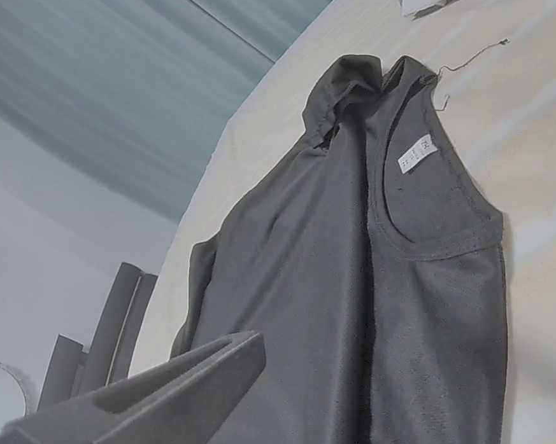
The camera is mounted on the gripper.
Q1. closer to camera: the point at (514, 110) or the point at (179, 86)?
A1. the point at (514, 110)

Q2. closer to camera: the point at (360, 420) or the point at (114, 213)?
A2. the point at (360, 420)

Q3. closer to camera: the point at (406, 6) or the point at (305, 385)?
A3. the point at (305, 385)

